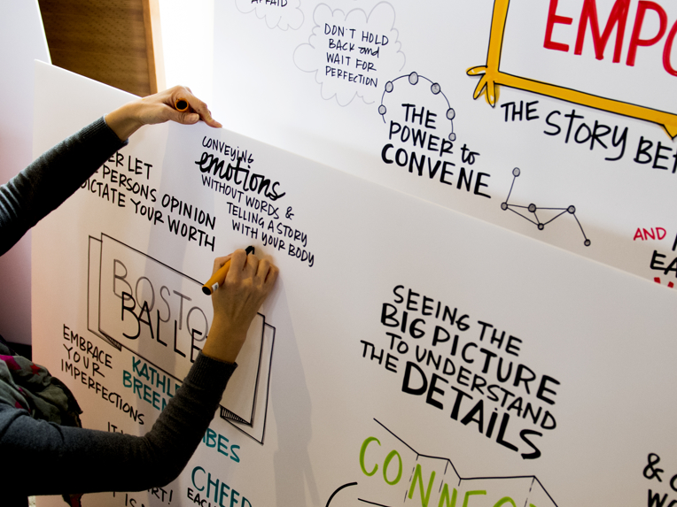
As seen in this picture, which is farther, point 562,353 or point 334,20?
point 334,20

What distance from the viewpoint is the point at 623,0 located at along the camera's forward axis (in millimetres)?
941

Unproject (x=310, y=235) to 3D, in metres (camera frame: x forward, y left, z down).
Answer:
(1.12, 0.04, -0.03)

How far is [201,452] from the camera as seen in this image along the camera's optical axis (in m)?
1.40

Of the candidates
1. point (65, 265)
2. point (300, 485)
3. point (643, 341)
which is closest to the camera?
point (643, 341)

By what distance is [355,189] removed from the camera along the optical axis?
1.05 m

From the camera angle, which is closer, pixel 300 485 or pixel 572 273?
pixel 572 273

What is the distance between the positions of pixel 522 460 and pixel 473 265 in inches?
12.2

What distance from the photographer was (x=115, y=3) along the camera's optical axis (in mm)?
2141

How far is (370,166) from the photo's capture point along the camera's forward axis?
1.33m

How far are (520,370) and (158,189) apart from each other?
82 centimetres

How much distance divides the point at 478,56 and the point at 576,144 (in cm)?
24

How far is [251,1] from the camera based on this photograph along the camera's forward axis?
144cm

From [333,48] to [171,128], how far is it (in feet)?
1.17

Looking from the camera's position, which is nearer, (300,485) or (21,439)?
(21,439)

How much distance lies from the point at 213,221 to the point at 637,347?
0.80 metres

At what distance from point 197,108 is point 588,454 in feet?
3.02

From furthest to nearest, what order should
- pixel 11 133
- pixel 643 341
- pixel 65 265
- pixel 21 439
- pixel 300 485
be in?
pixel 11 133
pixel 65 265
pixel 300 485
pixel 21 439
pixel 643 341

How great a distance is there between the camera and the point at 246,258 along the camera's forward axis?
120 cm

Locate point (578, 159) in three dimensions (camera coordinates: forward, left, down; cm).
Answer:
(104, -40, -16)

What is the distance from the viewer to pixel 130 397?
153 centimetres

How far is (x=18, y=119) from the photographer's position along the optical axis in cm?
230

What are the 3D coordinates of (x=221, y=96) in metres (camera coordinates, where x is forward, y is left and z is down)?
(1.56, 0.27, -0.36)
